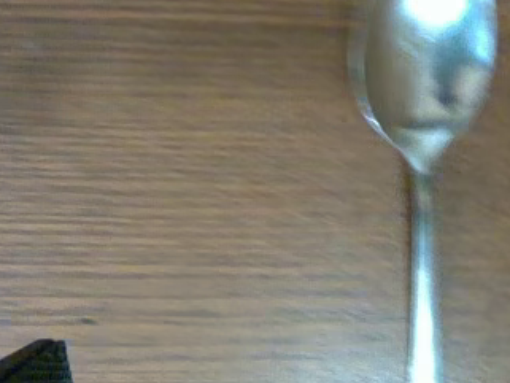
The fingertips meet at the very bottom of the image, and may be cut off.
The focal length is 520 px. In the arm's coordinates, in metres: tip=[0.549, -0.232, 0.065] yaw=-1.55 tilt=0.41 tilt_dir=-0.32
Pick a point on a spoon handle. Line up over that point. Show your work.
Spoon handle: pixel (423, 313)
Going straight down, the gripper lands at: (282, 280)
Gap right in the image ≈ 0.046 m
Gap up in the image ≈ -0.012 m
Image right, in the arm's axes = (cos(yaw), sin(yaw)) = (cos(-1.55), sin(-1.55)) = (0.021, -1.000)
Image up, in the arm's axes = (-sin(yaw), cos(yaw)) = (1.000, 0.021)
Move = gap right * image right + gap up * image up = 0.046 * (0.021, -1.000) + (-0.012) * (1.000, 0.021) = (-0.011, -0.046) m
New position = tip + move = (0.549, -0.232) + (-0.011, -0.046) = (0.538, -0.278) m
Distance to move = sqrt((-0.011)^2 + (-0.046)^2) = 0.047 m
Lined up to begin with (within 0.02 m)? 0.047 >= 0.02, so no
